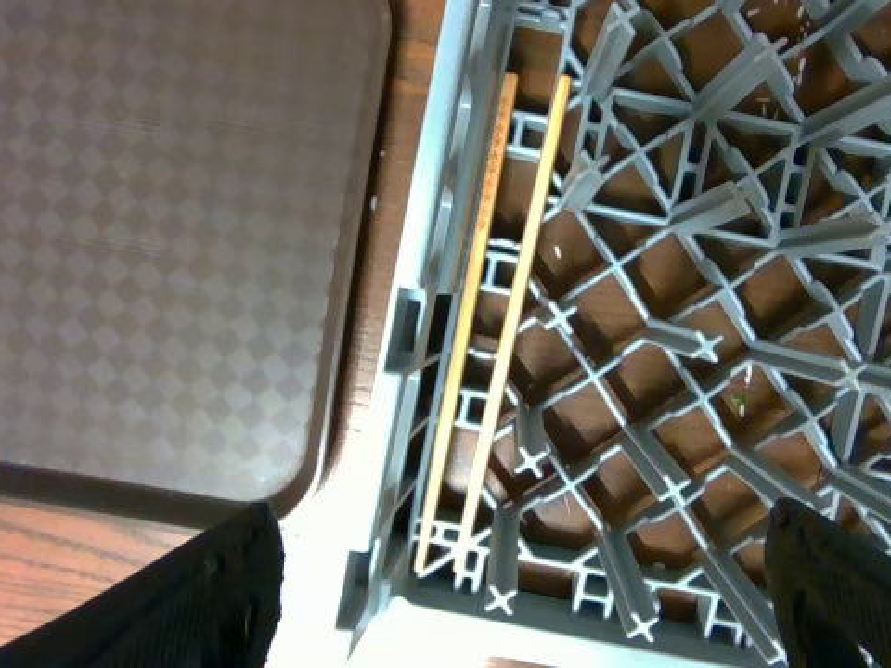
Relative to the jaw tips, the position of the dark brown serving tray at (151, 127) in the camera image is higher.
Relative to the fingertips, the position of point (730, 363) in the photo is higher.
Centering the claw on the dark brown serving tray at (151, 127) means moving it 0.182 metres to the left and 0.040 metres up.
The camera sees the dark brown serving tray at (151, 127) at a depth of 0.300 metres.
